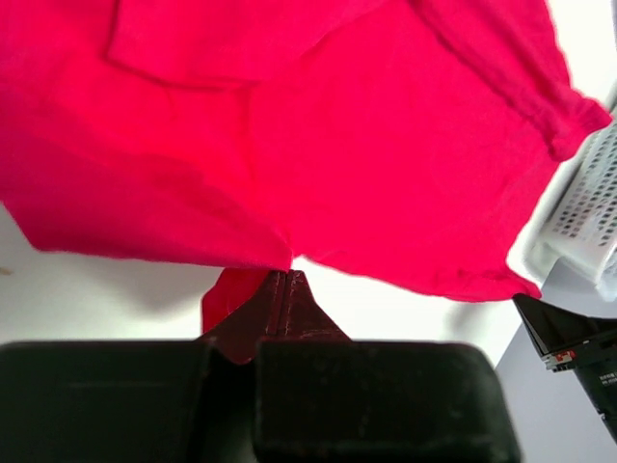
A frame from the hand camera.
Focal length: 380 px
The spot at (206, 294) lies at roughly 24.4 cm from the camera.
Going straight from the spot at (374, 186) to the spot at (206, 294) covers 17.4 cm.
Looking through the camera, the spot at (24, 54) is about 16.0 cm away.
